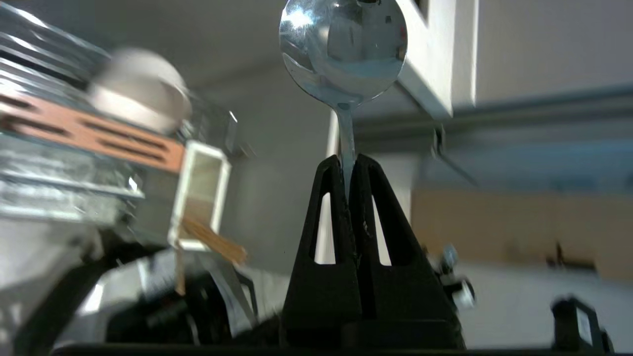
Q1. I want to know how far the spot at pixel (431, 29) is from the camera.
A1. 57.6 centimetres

